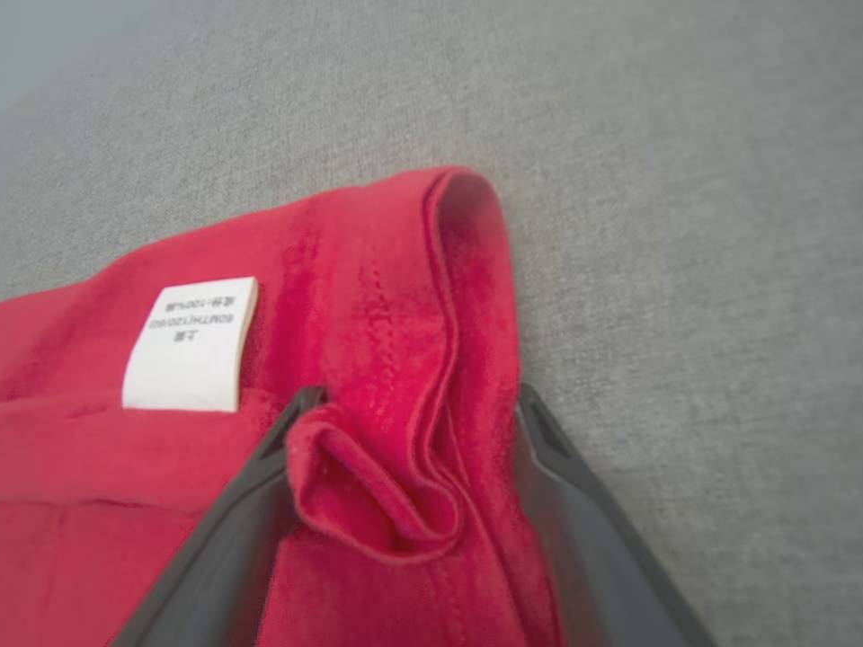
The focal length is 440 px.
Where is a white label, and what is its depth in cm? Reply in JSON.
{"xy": [182, 369], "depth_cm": 9.9}
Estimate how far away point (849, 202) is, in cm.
7.4
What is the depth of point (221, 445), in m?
0.094
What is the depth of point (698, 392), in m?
0.075
